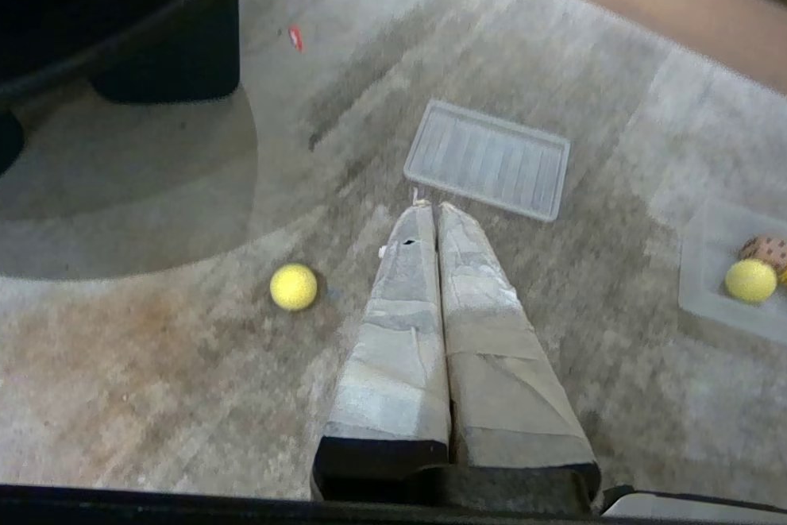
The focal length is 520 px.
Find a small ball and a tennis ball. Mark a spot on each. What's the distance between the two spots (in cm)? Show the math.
Small ball: at (750, 281), depth ≈ 78.7 cm
Tennis ball: at (294, 281), depth ≈ 72.4 cm
Offset across the image ≈ 69.0 cm
Depth offset = 78.7 − 72.4 = 6.3 cm
Straight-line distance = √(offset across the image² + depth offset²) = √(69.0² + 6.3²) = 69.3 cm
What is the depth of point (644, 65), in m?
1.08
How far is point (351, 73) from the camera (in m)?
1.00
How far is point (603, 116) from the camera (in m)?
1.00
